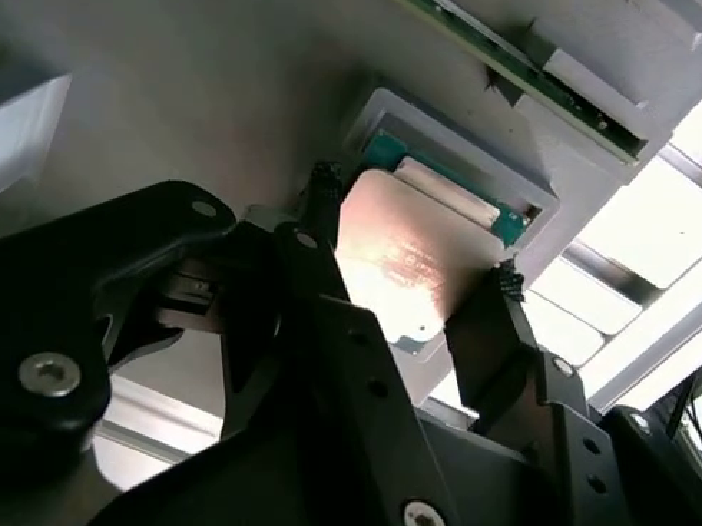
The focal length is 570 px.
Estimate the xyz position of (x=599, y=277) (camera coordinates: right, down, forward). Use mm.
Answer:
(81, 5, 184)

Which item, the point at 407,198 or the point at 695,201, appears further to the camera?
the point at 695,201

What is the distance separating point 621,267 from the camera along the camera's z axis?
18.1 cm

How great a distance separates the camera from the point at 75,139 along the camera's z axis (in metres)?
0.16

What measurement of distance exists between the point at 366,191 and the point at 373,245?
0.046 ft

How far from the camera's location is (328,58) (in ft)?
0.47

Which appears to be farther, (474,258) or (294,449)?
(474,258)

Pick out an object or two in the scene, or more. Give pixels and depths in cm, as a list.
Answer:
- cpu [401,267]: 14.5 cm

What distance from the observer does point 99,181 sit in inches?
6.41

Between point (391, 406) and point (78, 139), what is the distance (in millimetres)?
125

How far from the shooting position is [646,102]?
5.71 inches

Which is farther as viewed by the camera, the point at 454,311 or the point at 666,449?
the point at 454,311

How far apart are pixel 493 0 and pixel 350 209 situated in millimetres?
59

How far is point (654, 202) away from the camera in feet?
0.55

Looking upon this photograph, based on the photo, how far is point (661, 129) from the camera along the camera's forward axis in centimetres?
12.7

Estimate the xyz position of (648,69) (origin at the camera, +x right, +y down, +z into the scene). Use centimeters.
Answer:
(7.4, -4.8, 14.1)

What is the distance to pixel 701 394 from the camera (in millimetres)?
1169

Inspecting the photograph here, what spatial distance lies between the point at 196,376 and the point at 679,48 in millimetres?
175
